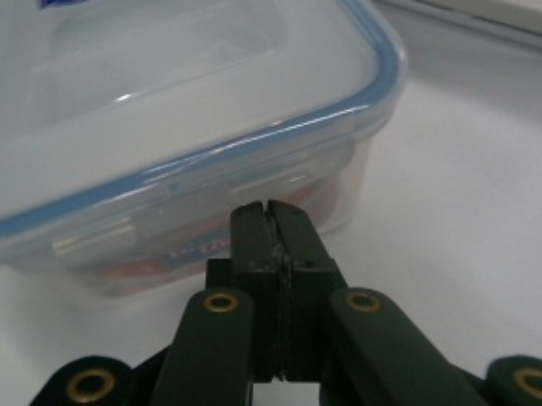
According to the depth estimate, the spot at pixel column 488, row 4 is nineteen centimetres from the camera.
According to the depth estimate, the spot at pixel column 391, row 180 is seventeen centimetres from the camera.
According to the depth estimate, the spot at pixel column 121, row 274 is fifteen centimetres from the camera.
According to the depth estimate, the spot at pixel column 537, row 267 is fifteen centimetres from the camera.
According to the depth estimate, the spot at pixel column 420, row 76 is nineteen centimetres from the camera.
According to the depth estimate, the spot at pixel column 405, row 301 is fourteen centimetres from the camera.
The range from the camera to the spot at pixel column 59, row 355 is fourteen centimetres.
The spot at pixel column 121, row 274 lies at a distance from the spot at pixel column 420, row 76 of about fifteen centimetres.
